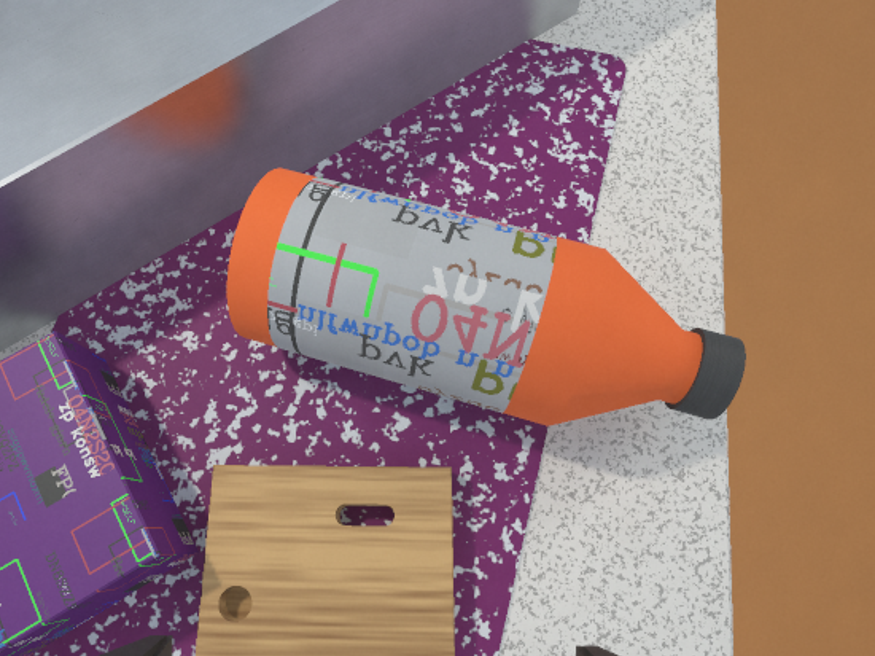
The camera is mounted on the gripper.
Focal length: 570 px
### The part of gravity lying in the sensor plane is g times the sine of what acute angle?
Approx. 21 degrees

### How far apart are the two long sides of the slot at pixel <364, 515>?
Approx. 0.8cm

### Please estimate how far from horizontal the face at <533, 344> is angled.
Approx. 31 degrees

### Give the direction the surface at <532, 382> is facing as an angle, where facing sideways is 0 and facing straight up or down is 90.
Approx. 36 degrees

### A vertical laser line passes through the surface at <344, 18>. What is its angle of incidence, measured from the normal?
Approx. 90 degrees

